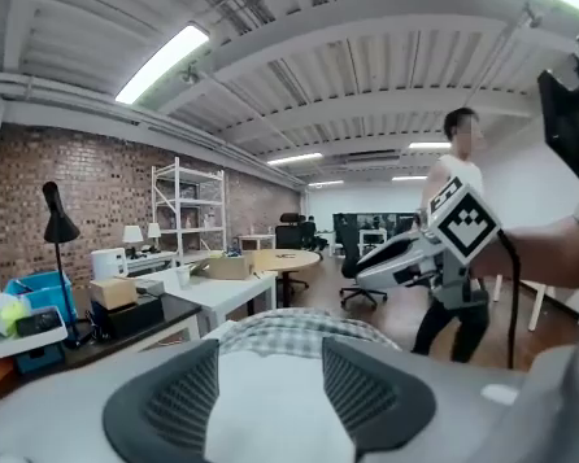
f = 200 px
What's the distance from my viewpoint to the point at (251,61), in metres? 1.523
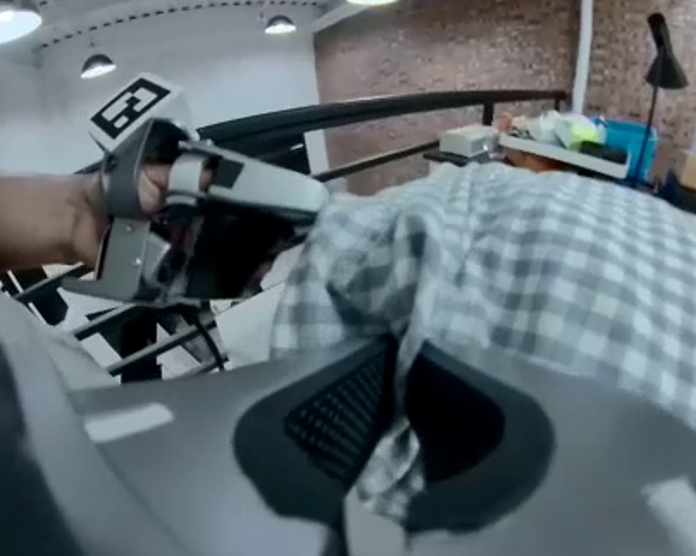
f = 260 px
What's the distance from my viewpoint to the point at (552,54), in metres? 1.408
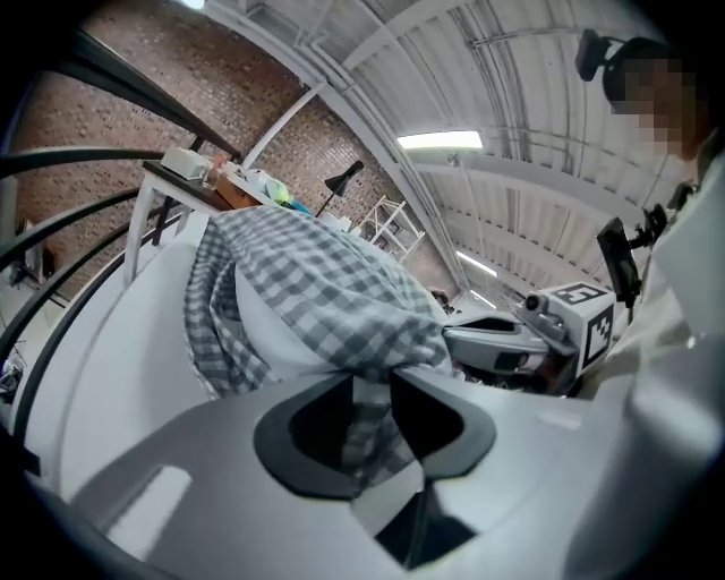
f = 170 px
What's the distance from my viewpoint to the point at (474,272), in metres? 4.937
